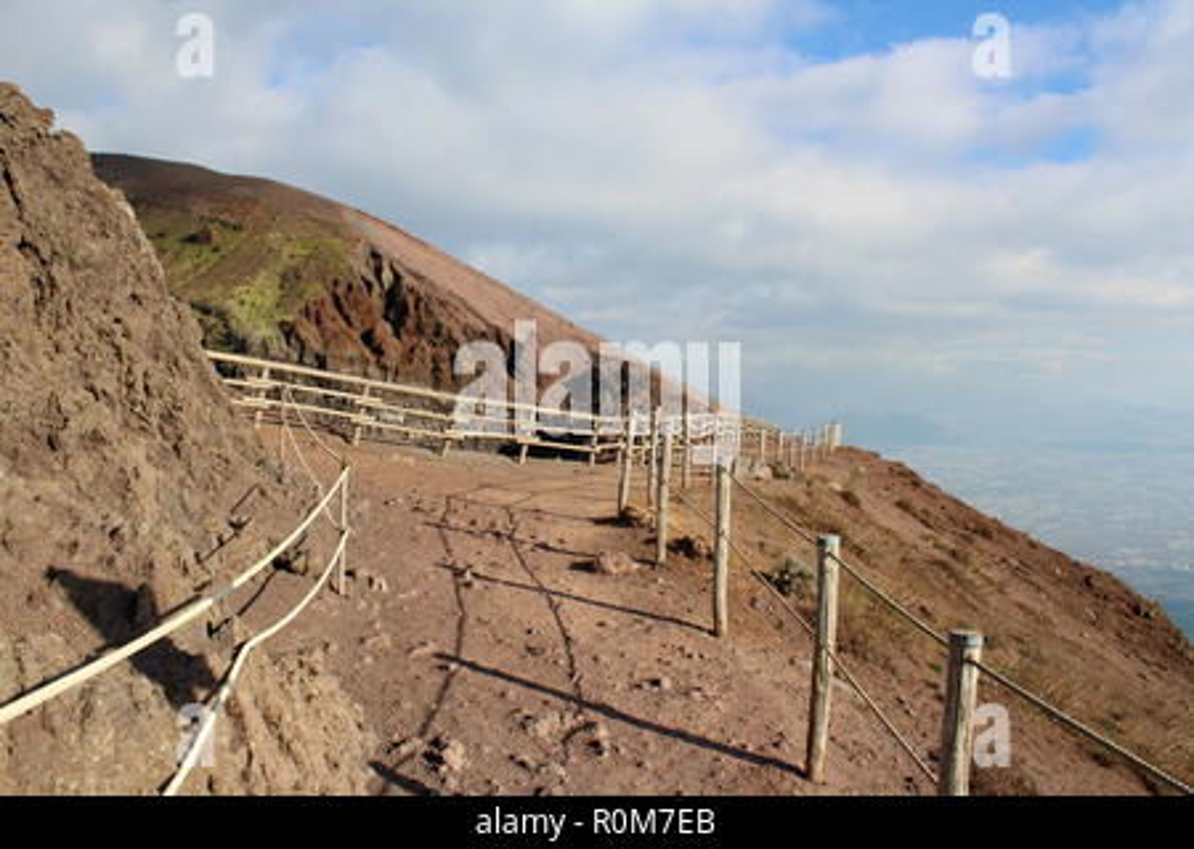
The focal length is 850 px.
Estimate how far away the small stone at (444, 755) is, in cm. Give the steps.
Edge pixels: (426, 752), (467, 752)
Physical size ≈ 26.1 cm
Size in the image = 467 - 426 = 41 px
Depth = focal length * physical size / size in the image = 850 * 26.1 / 41 = 541.1 cm
